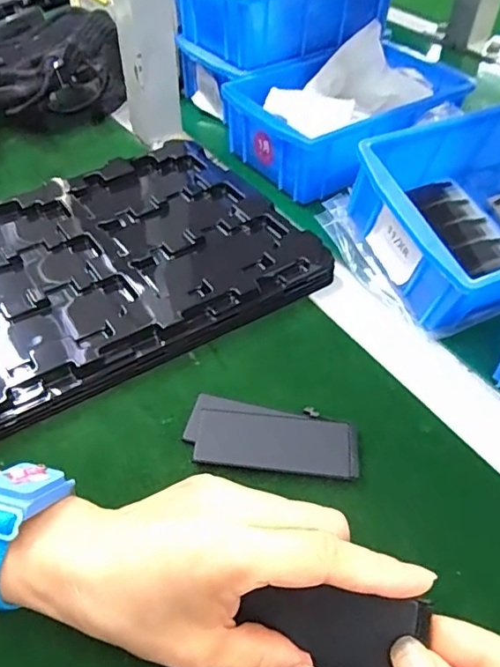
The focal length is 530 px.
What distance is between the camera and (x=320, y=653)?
214 mm

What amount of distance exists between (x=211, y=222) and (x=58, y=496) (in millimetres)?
270

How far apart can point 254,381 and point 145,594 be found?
184 millimetres

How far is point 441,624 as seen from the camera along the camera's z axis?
0.193 meters

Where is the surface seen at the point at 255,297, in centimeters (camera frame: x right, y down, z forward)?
(0.3, -2.5, 38.8)

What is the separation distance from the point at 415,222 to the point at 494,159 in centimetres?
17.7

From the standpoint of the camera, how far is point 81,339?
35.0 cm

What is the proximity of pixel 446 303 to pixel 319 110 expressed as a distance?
26.8 centimetres

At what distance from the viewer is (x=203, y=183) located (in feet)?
1.571

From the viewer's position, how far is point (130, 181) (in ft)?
1.614

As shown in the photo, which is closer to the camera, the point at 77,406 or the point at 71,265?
the point at 77,406

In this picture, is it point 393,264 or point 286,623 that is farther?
point 393,264

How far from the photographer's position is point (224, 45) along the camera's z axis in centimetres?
55.1

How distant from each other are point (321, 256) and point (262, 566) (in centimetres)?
26.5

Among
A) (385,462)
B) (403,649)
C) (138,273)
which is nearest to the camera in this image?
(403,649)

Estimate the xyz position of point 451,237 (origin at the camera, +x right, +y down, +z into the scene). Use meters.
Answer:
(0.143, -0.067, 0.405)

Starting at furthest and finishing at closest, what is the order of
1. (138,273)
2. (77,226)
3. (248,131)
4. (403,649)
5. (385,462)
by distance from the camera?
(248,131) → (77,226) → (138,273) → (385,462) → (403,649)

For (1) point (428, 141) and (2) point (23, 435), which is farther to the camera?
(1) point (428, 141)

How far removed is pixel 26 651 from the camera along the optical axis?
22.8 cm

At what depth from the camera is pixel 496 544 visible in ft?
0.923

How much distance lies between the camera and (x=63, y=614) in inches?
7.97

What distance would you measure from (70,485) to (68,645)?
7.4 cm

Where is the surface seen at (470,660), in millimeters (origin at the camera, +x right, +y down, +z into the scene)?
(78, 117, 186)
